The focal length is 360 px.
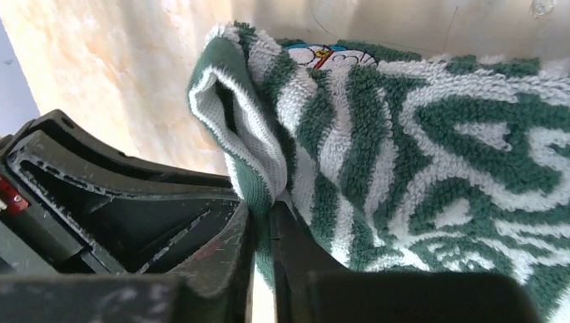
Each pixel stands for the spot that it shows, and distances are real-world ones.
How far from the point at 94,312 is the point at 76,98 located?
0.370 meters

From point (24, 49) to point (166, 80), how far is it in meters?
0.252

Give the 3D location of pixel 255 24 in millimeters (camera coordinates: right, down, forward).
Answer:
(-14, -64, 166)

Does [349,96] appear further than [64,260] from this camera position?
No

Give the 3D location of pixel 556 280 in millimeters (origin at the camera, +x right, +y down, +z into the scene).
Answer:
(84, 37, 112)

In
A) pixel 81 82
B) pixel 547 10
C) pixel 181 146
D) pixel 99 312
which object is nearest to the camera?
pixel 99 312

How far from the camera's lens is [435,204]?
0.372 feet

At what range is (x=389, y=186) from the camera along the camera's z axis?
0.384ft

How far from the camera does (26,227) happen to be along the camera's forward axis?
139mm

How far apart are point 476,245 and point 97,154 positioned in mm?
165

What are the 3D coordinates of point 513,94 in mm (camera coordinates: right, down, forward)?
(60, -18, 95)

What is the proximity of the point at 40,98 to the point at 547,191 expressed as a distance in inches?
19.11

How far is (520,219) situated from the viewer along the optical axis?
4.12 inches

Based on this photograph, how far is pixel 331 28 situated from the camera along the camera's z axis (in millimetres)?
144

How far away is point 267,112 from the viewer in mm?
120

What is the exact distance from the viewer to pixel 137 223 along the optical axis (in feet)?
0.540

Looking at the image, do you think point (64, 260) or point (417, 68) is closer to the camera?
point (417, 68)

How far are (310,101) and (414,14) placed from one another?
0.050 meters

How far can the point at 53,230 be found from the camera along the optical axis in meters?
0.142

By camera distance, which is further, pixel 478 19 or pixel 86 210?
pixel 86 210

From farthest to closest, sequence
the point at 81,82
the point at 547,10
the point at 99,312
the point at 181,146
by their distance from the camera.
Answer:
1. the point at 81,82
2. the point at 181,146
3. the point at 547,10
4. the point at 99,312

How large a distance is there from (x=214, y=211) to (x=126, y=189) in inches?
1.64

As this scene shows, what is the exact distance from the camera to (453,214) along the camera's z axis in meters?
0.113
